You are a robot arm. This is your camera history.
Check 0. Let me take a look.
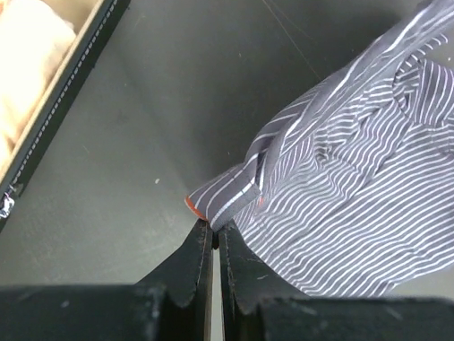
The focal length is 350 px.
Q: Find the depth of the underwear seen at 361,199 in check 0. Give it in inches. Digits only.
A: 12.8
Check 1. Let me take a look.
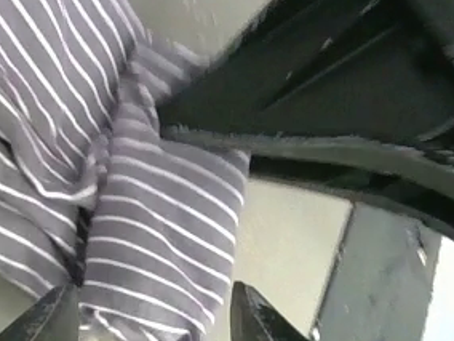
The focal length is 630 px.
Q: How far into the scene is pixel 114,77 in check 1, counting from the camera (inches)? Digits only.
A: 7.6
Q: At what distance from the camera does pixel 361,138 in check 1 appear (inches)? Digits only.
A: 6.4
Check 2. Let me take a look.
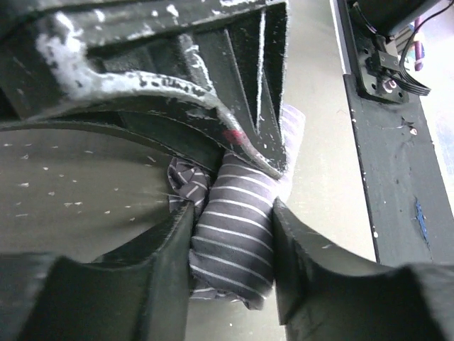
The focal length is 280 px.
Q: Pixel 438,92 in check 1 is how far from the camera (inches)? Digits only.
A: 6.3
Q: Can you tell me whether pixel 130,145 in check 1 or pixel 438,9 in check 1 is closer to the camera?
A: pixel 438,9 in check 1
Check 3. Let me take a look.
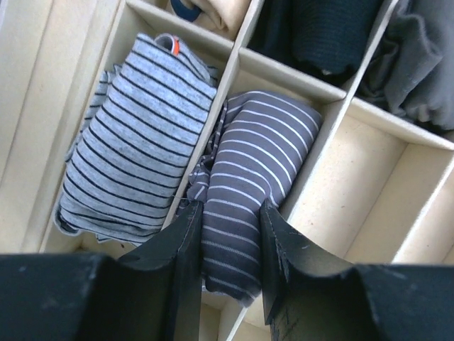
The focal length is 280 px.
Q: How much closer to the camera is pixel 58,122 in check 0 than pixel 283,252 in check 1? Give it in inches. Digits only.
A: 1.7
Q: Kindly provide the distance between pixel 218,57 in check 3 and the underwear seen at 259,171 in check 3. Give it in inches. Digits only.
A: 2.7
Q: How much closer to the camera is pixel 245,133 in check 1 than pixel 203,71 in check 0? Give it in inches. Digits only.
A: 4.2
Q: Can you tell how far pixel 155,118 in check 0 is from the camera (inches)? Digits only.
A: 10.9
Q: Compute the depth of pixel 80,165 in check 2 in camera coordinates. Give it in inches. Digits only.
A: 5.6
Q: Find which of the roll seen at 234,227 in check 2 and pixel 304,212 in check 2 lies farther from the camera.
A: pixel 304,212 in check 2
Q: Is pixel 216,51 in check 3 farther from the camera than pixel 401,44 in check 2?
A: No.
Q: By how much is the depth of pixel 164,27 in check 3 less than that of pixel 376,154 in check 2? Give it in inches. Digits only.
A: 4.5
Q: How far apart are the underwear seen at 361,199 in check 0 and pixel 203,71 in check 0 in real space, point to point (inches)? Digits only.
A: 7.2
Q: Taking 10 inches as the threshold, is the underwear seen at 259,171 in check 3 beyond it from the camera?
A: No.
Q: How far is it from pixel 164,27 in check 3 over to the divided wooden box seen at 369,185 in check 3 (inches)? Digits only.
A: 5.9
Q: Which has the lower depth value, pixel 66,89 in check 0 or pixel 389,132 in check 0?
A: pixel 66,89 in check 0
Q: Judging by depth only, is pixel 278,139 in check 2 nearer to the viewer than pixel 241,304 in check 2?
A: Yes.
